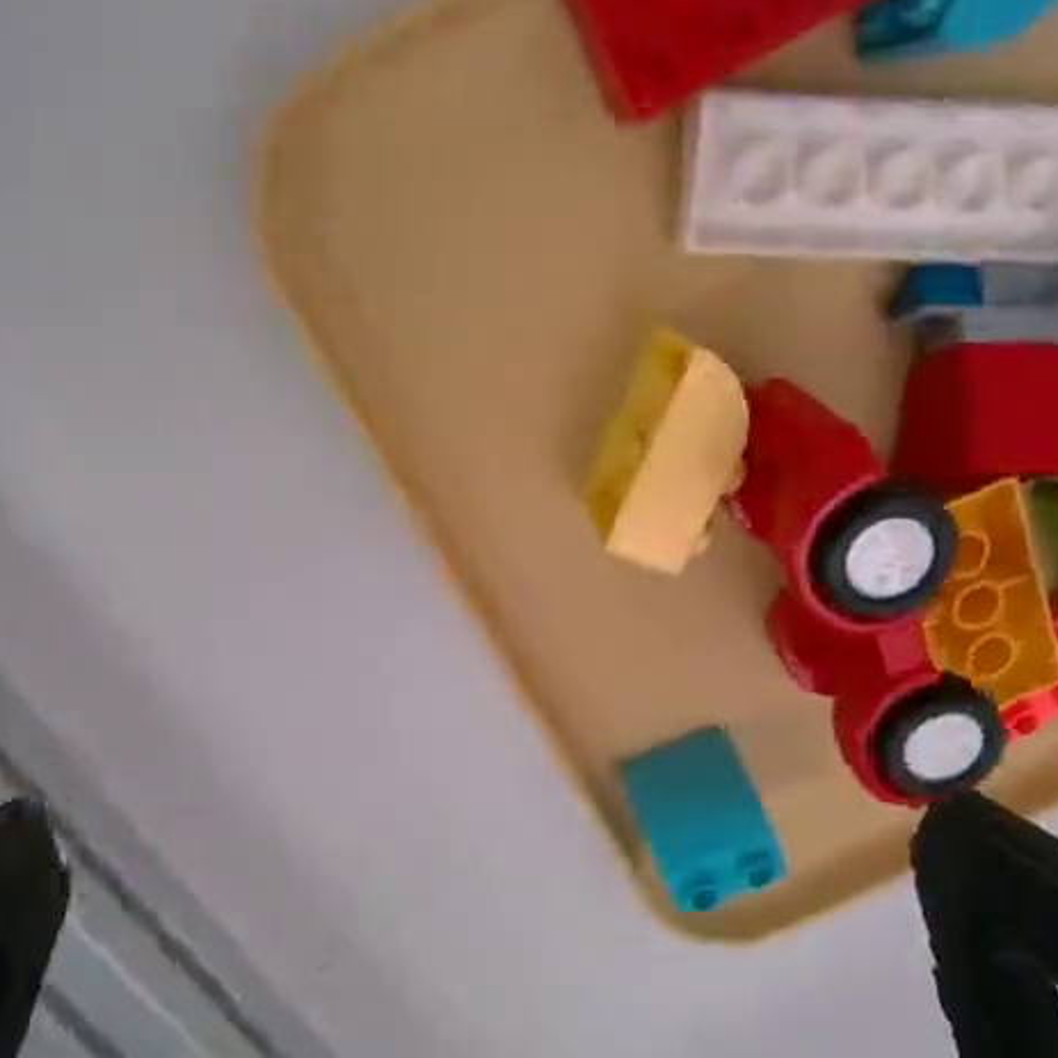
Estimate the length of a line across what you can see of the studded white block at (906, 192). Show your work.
Actual size ≈ 3.3 cm
Endpoints: (904, 259), (911, 101)
Apparent size = √((911 - 904)² + (259 - 101)²) = 158 px
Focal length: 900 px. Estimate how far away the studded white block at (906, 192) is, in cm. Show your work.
Distance from the camera = focal length · actual size / apparent size = 900 · 3.3 / 158 = 18.8 cm
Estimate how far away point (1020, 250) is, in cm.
20.5
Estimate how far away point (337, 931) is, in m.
0.28
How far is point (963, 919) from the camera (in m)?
0.09
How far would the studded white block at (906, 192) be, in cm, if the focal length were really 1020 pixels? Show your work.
Distance from the camera = focal length · actual size / apparent size = 1020 · 3.3 / 158 = 21.3 cm
